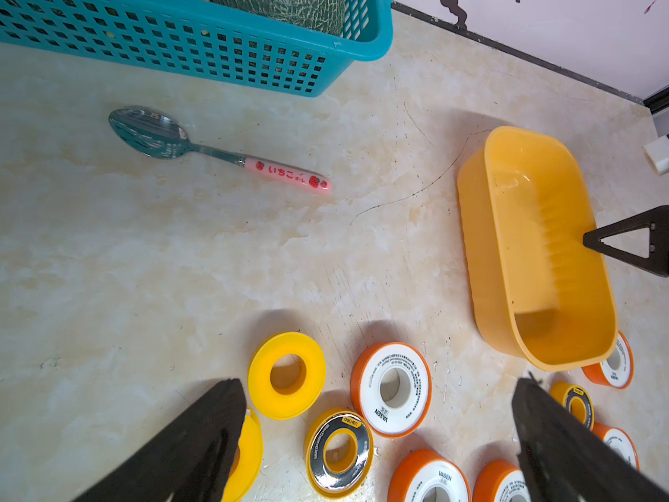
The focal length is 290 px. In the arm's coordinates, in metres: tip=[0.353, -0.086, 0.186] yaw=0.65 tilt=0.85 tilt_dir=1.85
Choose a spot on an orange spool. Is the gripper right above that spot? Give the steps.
Orange spool: at (427, 474)
Going straight down, the gripper lands at: (298, 360)
Offset right in the picture ≈ 0.114 m
Offset up in the picture ≈ -0.089 m
Picture right, in the arm's axes = (cos(yaw), sin(yaw)) = (cos(0.65), sin(0.65)) = (0.796, 0.605)
Picture up, in the arm's axes = (-sin(yaw), cos(yaw)) = (-0.605, 0.796)
Move = offset right · picture right + offset up · picture up = 0.114 · (0.796, 0.605) + (-0.089) · (-0.605, 0.796) = (0.145, -0.002) m
New position = tip + move = (0.353, -0.086) + (0.145, -0.002) = (0.498, -0.088) m
Distance to move = √(0.145² + (-0.002)²) = 0.145 m
Lined up (within 0.02 m)? 0.145 ≥ 0.02, so no
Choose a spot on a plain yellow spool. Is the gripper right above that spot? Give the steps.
Plain yellow spool: at (280, 402)
Going straight down, the gripper lands at: (298, 360)
Offset right in the picture ≈ -0.012 m
Offset up in the picture ≈ -0.027 m
Picture right, in the arm's axes = (cos(yaw), sin(yaw)) = (cos(0.65), sin(0.65)) = (0.796, 0.605)
Picture up, in the arm's axes = (-sin(yaw), cos(yaw)) = (-0.605, 0.796)
Move = offset right · picture right + offset up · picture up = -0.012 · (0.796, 0.605) + (-0.027) · (-0.605, 0.796) = (0.007, -0.029) m
New position = tip + move = (0.353, -0.086) + (0.007, -0.029) = (0.360, -0.115) m
Distance to move = √(0.007² + (-0.029)²) = 0.030 m
Lined up (within 0.02 m)? 0.030 ≥ 0.02, so no
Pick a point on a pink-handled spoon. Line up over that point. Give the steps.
Pink-handled spoon: at (148, 131)
Going straight down, the gripper lands at: (298, 360)
Offset right in the picture ≈ -0.126 m
Offset up in the picture ≈ 0.158 m
Picture right, in the arm's axes = (cos(yaw), sin(yaw)) = (cos(0.65), sin(0.65)) = (0.796, 0.605)
Picture up, in the arm's axes = (-sin(yaw), cos(yaw)) = (-0.605, 0.796)
Move = offset right · picture right + offset up · picture up = -0.126 · (0.796, 0.605) + 0.158 · (-0.605, 0.796) = (-0.196, 0.050) m
New position = tip + move = (0.353, -0.086) + (-0.196, 0.050) = (0.157, -0.036) m
Distance to move = √((-0.196)² + 0.050²) = 0.202 m
Already lined up (within 0.02 m)? 0.202 ≥ 0.02, so no
